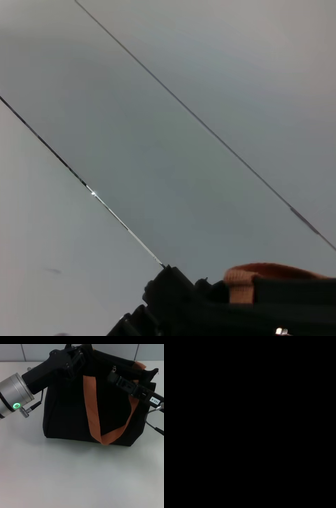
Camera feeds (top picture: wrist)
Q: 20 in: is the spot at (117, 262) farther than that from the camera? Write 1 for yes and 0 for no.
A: 1
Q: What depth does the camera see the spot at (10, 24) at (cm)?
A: Its depth is about 78.4 cm.
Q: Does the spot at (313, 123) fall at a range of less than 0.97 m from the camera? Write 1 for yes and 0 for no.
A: 1
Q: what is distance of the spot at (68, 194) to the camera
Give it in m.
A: That's 0.917 m.
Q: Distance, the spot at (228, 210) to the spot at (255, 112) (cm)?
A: Roughly 19.5 cm.
